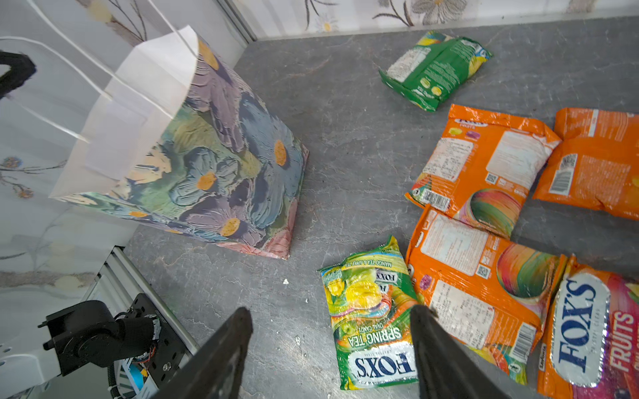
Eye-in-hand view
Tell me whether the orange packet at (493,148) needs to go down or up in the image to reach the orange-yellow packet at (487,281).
down
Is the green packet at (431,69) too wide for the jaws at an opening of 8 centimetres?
Yes
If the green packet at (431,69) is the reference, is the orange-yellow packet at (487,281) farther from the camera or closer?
closer
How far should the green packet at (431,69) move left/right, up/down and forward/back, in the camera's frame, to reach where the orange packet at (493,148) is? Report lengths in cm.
right by 4.8; down by 13.6; back by 7.6
